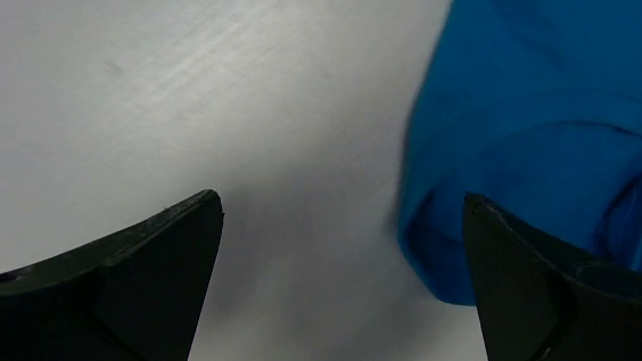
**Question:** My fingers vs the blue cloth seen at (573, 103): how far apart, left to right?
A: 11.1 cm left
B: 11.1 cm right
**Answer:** B

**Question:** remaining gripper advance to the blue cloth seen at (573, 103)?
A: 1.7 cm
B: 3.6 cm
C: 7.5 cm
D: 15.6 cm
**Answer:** C

